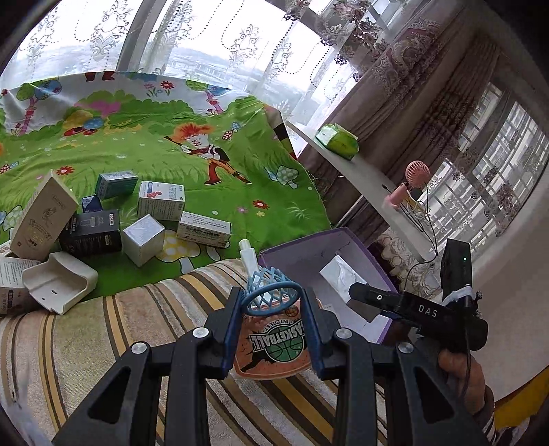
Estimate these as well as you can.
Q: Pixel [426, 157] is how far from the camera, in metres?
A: Pixel [426, 157] sits about 1.069 m away.
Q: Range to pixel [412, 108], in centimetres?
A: 86.1 cm from the camera.
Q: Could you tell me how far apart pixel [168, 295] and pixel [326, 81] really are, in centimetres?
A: About 102.9 cm apart.
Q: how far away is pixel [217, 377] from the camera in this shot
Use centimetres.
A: Depth: 6.6 cm.
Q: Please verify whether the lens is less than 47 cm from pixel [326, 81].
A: no
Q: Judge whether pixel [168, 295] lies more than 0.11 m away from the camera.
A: yes
